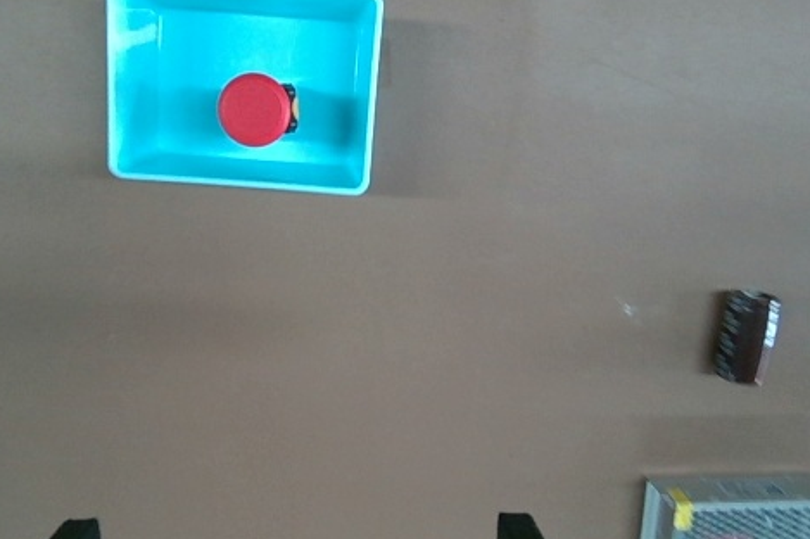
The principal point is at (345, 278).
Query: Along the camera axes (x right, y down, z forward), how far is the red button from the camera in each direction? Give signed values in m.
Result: (-0.047, -0.088, 0.353)
